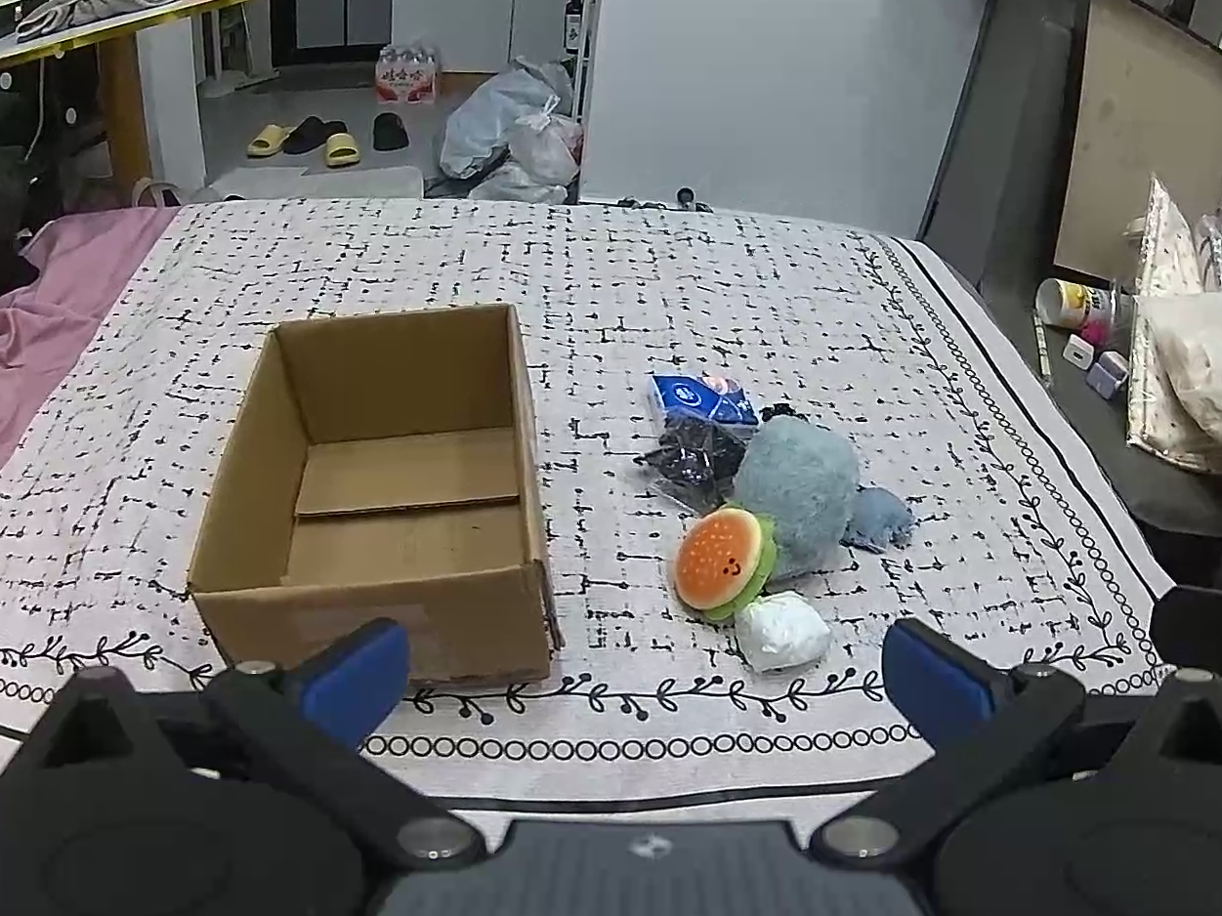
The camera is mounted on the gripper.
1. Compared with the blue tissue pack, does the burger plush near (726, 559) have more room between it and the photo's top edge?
Yes.
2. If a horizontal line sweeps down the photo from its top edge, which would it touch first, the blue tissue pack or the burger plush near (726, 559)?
The blue tissue pack.
